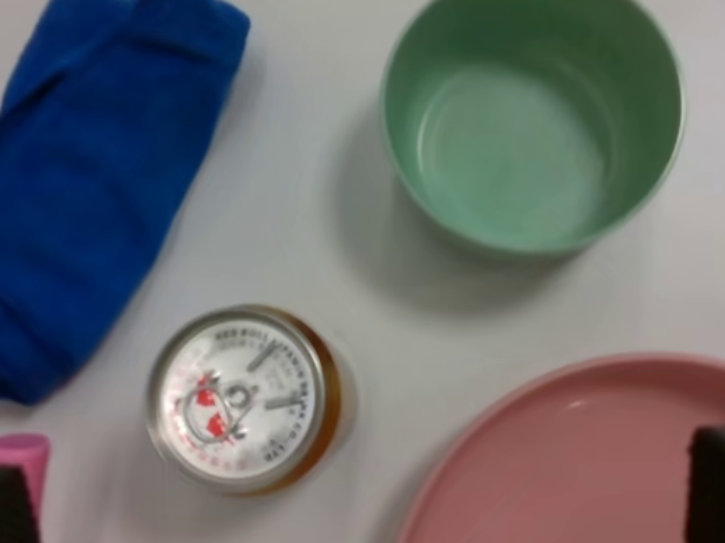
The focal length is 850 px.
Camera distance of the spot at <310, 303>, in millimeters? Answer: 375 millimeters
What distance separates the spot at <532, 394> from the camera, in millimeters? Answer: 334 millimeters
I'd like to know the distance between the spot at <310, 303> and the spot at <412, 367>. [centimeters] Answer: 5.3 centimeters
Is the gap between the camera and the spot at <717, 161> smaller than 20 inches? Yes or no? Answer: Yes
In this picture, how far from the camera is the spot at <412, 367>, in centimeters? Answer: 36.6 centimeters
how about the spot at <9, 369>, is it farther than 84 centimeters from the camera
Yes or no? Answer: No
